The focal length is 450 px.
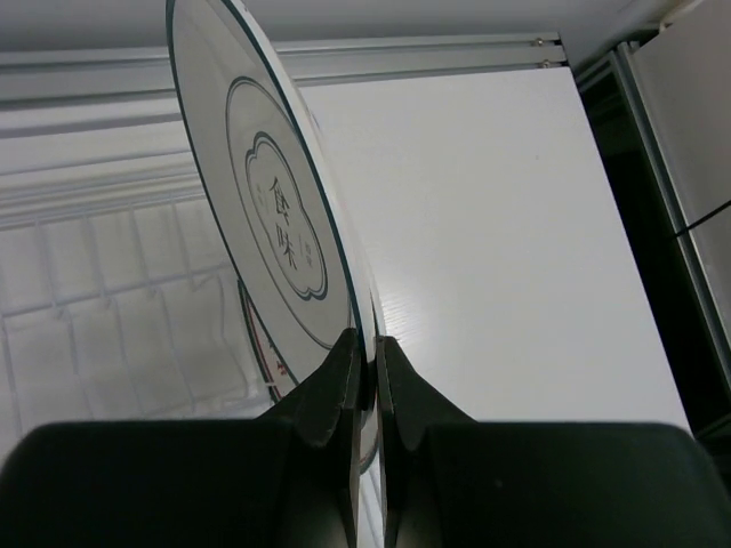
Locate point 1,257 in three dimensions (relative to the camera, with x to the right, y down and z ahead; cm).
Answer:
(-26.5, -1.6, 31.6)

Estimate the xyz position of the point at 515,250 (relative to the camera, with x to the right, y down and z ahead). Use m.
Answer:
(0.150, -0.031, 0.474)

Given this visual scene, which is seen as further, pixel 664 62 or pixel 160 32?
pixel 664 62

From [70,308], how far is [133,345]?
5.1 cm

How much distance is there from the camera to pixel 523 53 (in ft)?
1.757

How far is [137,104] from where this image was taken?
364 millimetres

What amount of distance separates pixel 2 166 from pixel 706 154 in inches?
32.10

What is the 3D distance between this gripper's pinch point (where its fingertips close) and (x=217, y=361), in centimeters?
24.3

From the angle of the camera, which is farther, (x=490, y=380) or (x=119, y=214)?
(x=490, y=380)

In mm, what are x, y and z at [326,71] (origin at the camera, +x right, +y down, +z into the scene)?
(-46, -203, 435)

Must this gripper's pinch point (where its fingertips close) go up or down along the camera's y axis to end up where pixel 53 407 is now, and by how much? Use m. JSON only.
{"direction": "down", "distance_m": 0.068}

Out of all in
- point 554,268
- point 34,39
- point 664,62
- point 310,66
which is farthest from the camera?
point 664,62

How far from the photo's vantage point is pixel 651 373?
511mm

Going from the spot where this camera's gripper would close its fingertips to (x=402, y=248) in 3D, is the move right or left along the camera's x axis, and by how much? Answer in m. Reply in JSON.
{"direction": "right", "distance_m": 0.030}

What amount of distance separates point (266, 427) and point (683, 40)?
0.814 meters

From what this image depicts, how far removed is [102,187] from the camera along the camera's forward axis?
34.5 cm

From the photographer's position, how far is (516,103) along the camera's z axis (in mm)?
510

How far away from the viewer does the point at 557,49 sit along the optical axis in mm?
558

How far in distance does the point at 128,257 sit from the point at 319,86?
0.234 meters

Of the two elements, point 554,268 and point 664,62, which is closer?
point 554,268

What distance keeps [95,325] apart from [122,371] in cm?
3.9

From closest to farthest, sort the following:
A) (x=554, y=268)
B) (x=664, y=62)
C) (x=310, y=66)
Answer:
(x=310, y=66)
(x=554, y=268)
(x=664, y=62)

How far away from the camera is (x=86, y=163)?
34.4 centimetres

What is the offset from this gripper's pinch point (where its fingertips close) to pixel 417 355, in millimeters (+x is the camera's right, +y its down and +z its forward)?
(43, 48, 266)

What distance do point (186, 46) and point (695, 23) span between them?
714mm

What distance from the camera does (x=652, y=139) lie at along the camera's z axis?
684mm

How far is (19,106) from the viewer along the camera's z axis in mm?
336
